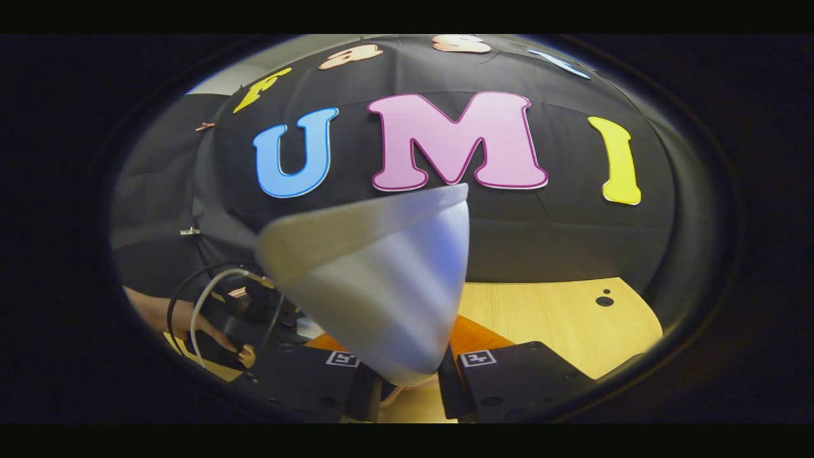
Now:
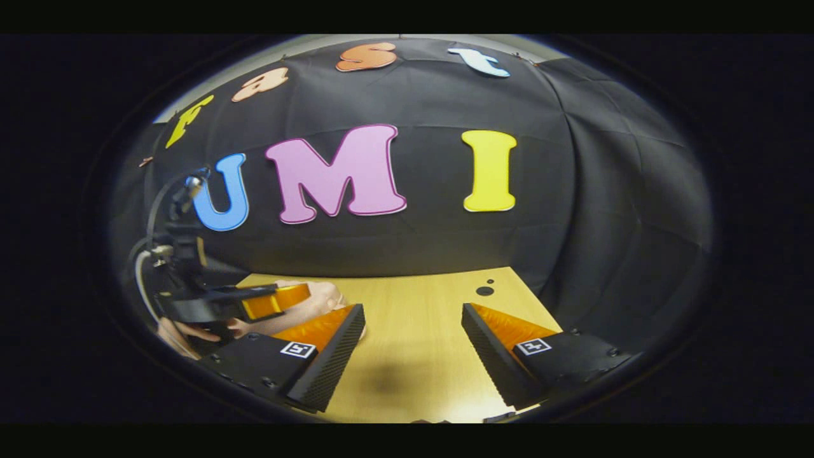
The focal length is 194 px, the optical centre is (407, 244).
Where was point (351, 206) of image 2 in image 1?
[479, 173]
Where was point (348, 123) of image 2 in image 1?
[472, 87]
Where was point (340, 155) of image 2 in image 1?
[469, 114]
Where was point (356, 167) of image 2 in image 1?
[489, 129]
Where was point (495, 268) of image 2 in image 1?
[606, 278]
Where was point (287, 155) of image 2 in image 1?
[397, 109]
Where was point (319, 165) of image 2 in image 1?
[442, 121]
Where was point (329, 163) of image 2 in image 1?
[455, 120]
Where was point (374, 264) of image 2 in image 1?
[492, 260]
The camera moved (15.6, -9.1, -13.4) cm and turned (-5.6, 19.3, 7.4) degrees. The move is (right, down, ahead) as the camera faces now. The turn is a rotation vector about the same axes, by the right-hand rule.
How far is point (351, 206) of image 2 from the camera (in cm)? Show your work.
Same point in image 1: (479, 173)
Lens distortion: too large to triangulate
Depth ≈ 48.7 cm
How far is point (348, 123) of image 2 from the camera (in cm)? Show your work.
Same point in image 1: (472, 87)
Lens distortion: too large to triangulate
Depth ≈ 36.0 cm
